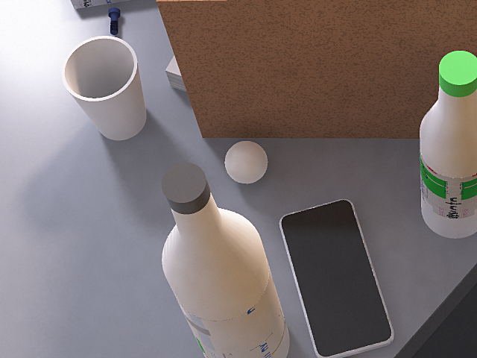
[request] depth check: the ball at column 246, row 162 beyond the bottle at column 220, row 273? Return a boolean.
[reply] true
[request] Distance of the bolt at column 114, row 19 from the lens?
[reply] The camera is 122.2 cm from the bolt at column 114, row 19.
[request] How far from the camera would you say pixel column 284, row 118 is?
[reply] Its depth is about 110.6 cm.
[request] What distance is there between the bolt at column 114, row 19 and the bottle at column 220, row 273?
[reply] About 45.1 cm, straight-line.
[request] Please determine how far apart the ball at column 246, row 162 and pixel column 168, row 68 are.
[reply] They're about 13.8 cm apart.
